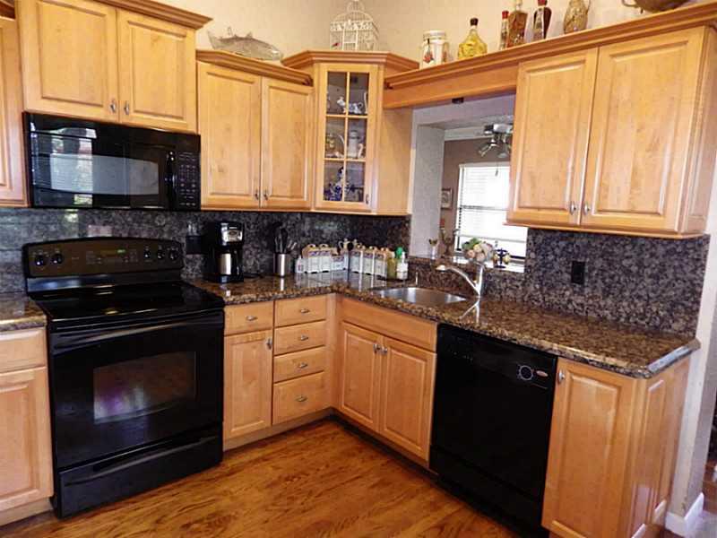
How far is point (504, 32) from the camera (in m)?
2.303
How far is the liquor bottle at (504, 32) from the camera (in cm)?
233.0
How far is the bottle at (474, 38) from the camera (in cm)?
245.0
